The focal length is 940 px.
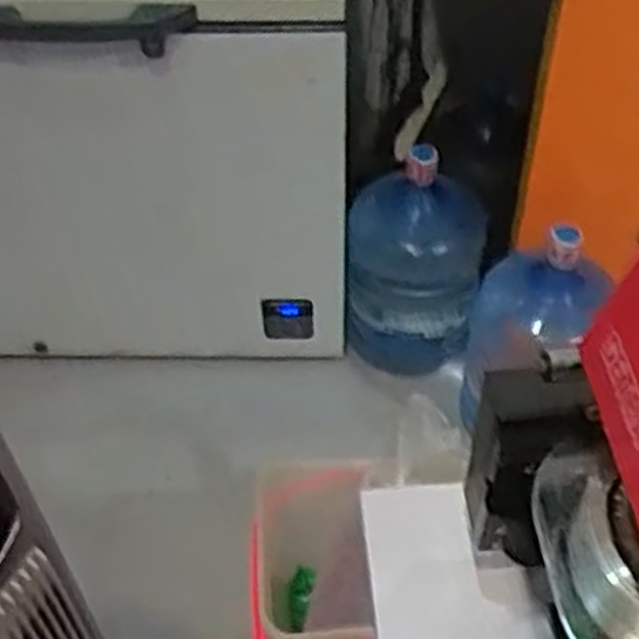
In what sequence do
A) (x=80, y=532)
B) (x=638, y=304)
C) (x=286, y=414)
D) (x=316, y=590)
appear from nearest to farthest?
1. (x=638, y=304)
2. (x=316, y=590)
3. (x=80, y=532)
4. (x=286, y=414)

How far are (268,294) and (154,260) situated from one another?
246mm

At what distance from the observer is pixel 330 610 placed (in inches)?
61.21

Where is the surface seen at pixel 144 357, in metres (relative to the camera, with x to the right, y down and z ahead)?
(-0.376, 0.083, 2.031)

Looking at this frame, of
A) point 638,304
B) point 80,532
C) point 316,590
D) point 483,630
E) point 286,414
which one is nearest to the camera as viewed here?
point 638,304

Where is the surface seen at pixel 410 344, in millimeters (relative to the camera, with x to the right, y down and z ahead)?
(185, 51, 1917)

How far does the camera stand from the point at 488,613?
686 mm

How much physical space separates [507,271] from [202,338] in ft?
2.228

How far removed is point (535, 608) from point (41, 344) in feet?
4.931

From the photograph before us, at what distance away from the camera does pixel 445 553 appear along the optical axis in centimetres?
72.2

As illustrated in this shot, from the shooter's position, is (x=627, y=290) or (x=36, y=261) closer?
(x=627, y=290)

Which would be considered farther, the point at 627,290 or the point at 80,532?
the point at 80,532

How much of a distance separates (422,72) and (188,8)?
2.839ft

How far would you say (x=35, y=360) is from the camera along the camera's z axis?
202.7cm

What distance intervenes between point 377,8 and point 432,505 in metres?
1.587

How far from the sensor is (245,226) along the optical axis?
1.855 meters

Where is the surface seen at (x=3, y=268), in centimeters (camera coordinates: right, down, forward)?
(-62.8, -10.1, 187.3)

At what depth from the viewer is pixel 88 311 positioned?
6.432 feet

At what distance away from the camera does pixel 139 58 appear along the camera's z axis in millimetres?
1497

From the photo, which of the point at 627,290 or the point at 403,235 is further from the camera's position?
the point at 403,235

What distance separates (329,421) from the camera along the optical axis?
80.25 inches

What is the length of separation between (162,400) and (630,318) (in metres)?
1.699

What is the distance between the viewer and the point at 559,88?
5.339ft
